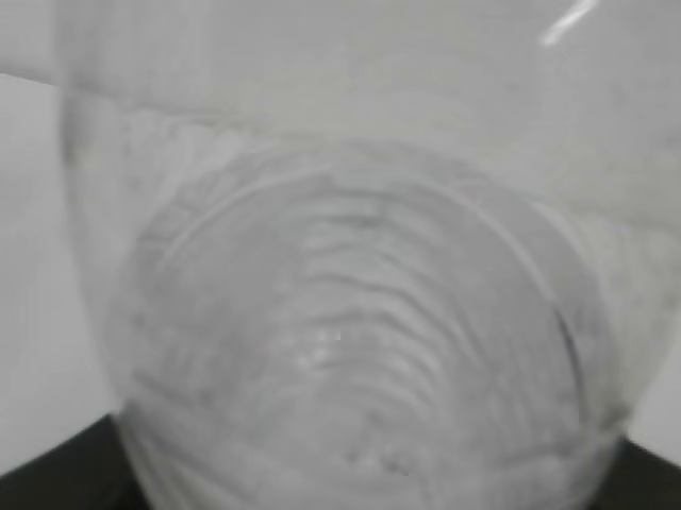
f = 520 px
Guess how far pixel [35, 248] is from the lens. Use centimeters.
about 38 centimeters

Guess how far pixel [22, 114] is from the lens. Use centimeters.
about 51 centimeters

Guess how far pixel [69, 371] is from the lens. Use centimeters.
about 30 centimeters

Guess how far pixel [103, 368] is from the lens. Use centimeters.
about 30 centimeters

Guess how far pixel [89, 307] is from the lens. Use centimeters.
about 34 centimeters

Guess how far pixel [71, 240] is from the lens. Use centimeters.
about 38 centimeters

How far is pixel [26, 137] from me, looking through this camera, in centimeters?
about 48 centimeters

